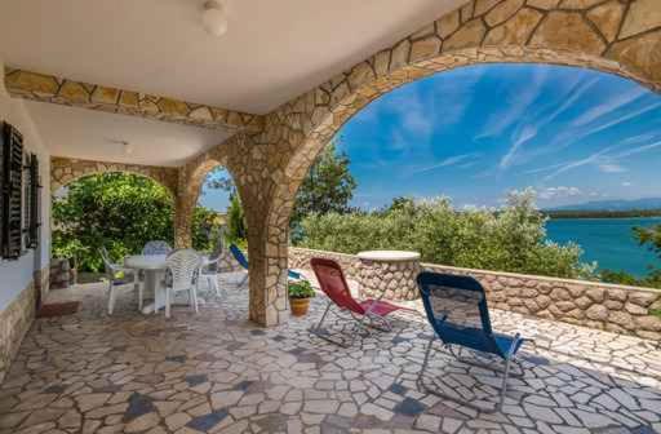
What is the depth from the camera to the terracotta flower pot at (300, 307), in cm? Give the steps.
Opposite edges: (289, 305), (309, 305)
True span parallel to the image plane ≈ 28.3 cm
Apparent span = 309 - 289 = 20 px
Focal length ≈ 330 px
Depth = focal length * true span / apparent span = 330 * 28.3 / 20 = 466.9 cm
